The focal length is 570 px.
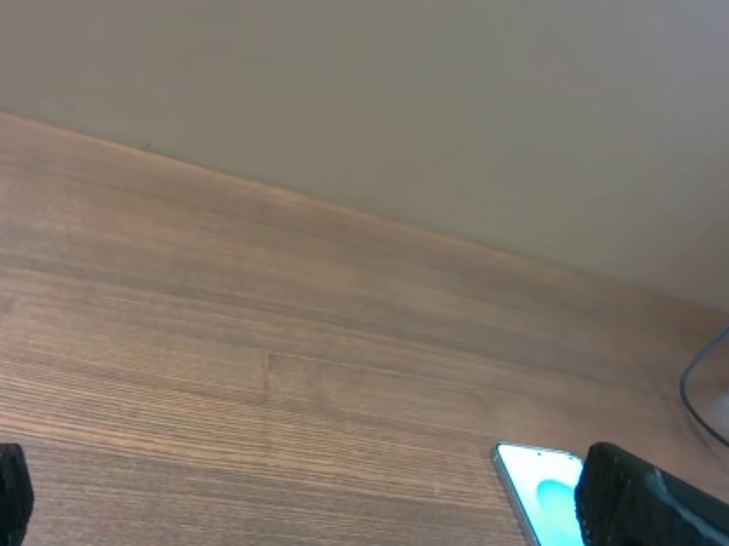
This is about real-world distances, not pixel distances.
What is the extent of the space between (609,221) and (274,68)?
44.7cm

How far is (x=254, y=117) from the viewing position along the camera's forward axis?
1.872 feet

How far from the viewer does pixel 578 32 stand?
0.58m

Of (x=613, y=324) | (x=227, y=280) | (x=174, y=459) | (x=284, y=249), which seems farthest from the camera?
(x=613, y=324)

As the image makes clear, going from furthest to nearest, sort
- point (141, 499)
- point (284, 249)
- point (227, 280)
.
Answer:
point (284, 249), point (227, 280), point (141, 499)

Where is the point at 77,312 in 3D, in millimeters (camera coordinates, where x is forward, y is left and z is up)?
(338, 181, -25)

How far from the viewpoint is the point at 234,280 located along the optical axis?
433 millimetres

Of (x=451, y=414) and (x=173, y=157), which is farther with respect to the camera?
(x=173, y=157)

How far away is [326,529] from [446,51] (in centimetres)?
46.4

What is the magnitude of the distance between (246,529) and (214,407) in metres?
0.08

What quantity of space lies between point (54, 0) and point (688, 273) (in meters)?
0.81

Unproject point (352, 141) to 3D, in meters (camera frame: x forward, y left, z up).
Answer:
(0.604, 0.014, 0.140)

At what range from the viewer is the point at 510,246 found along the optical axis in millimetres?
717

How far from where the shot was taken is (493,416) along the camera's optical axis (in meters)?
0.42

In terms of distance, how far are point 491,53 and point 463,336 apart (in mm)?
290

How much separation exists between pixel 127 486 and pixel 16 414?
2.66 inches

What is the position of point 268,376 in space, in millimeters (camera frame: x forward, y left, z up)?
(360, 62, -67)

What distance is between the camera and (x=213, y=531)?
0.843 feet

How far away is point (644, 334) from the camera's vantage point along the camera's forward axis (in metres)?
0.66

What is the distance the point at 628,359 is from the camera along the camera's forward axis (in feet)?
1.94

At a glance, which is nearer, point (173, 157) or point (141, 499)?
point (141, 499)

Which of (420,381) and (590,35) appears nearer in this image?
(420,381)

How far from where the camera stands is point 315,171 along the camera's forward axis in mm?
616
